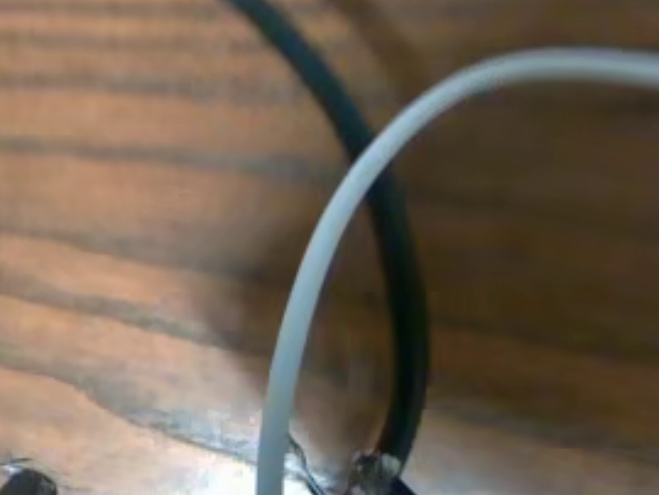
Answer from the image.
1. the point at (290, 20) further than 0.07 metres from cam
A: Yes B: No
A: Yes
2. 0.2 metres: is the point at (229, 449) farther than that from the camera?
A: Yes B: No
B: No
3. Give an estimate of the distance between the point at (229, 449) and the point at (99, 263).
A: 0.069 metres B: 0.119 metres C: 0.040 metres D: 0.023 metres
C: 0.040 metres
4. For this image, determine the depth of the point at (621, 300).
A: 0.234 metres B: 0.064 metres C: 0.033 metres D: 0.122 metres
D: 0.122 metres
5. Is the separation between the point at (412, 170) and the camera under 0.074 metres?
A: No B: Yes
A: No
